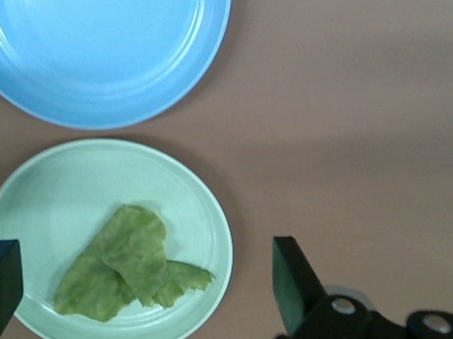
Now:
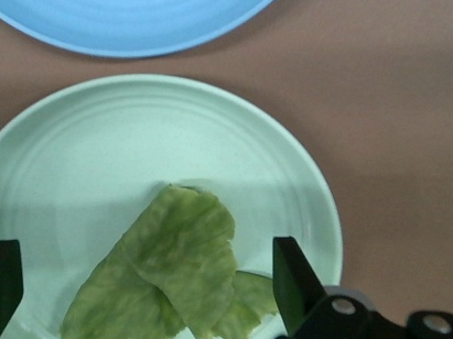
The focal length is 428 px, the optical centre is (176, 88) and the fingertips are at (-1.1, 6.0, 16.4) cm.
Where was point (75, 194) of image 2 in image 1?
[62, 210]
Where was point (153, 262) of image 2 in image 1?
[112, 254]
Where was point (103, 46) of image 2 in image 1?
[78, 121]
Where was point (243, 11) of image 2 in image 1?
[166, 101]
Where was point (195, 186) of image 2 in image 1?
[140, 206]
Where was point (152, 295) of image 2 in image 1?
[113, 276]
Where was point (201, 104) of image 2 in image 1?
[142, 155]
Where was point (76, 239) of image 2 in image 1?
[63, 239]
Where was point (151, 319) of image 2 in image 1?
[112, 291]
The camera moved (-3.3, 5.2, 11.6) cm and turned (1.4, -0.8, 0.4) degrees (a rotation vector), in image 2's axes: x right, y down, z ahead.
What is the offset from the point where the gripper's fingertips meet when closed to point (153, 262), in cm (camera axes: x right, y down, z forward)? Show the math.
Match in image 1: (112, 254)
Lens distortion: small
With the camera's turn undone = (112, 254) rotated by (-1.4, 0.8, -0.4) degrees = (119, 266)
Disparity in x = 119 - 153 = -34 px
Pixels from centre = 119 - 176 = -57 px
Depth = (focal length × move right - pixels from centre × move ahead) / disparity = (428 × (-3.3) - (-57) × 11.6) / (-34) = (-1412.4 - (-661.2)) / (-34) = -751.2 / (-34) = 22.1 cm
Right of the camera = (x - centre x) × depth / focal length = (153 - 176) × 22.1 / 428 = -1.2 cm
Down from the camera = (y - centre y) × depth / focal length = (262 - 88) × 22.1 / 428 = 9.0 cm
Offset = (right, down, depth) - fingertips = (-1.2, 9.0, 22.1) - (-1.1, 6.0, 16.4) = (-0.1, 3.0, 5.7) cm
Is that point where the fingertips would close? no
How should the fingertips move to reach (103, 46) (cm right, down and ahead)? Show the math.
Match in image 1: (78, 121)
Lens distortion: small
With the camera's turn undone = (78, 121) rotated by (-1.4, 0.8, -0.4) degrees = (84, 132)
Disparity in y = 132 - 46 = 86 px
Pixels from centre = 132 - 88 = 44 px
Depth = (focal length × move down - pixels from centre × move ahead) / disparity = (428 × 5.2 - 44 × 11.6) / 86 = (2225.6 - 510.4) / 86 = 1715.2 / 86 = 19.9 cm
Right of the camera = (x - centre x) × depth / focal length = (103 - 176) × 19.9 / 428 = -3.4 cm
Down from the camera = (y - centre y) × depth / focal length = (46 - 88) × 19.9 / 428 = -2.0 cm
Offset = (right, down, depth) - fingertips = (-3.4, -2.0, 19.9) - (-1.1, 6.0, 16.4) = (-2.3, -8.0, 3.5) cm
Is that point where the fingertips would close? no
